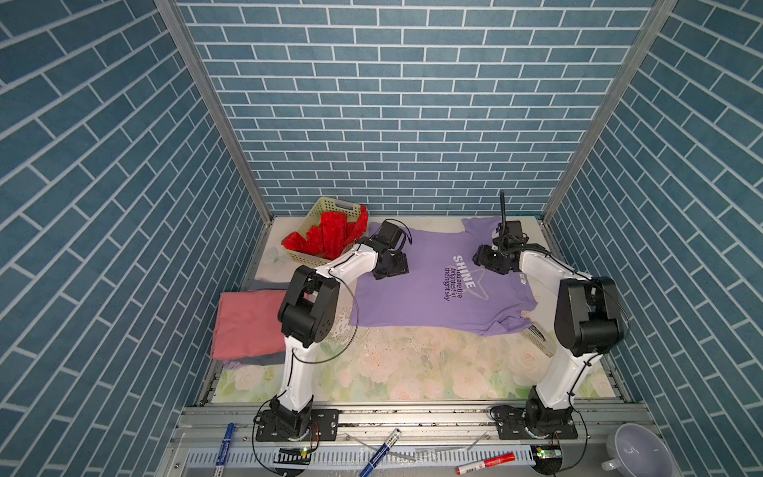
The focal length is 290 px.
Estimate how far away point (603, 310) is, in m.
0.543
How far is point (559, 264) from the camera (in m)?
0.615
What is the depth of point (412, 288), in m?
1.014
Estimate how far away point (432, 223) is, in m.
1.230
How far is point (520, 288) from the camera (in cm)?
101.2
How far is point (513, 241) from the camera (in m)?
0.797
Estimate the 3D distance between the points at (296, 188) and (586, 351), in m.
1.070
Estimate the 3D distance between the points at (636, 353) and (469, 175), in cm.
75.4
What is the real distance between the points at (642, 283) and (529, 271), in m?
0.370
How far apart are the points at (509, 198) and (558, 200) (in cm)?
19.4
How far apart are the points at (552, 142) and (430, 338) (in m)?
0.786
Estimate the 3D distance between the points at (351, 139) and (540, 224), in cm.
85.3
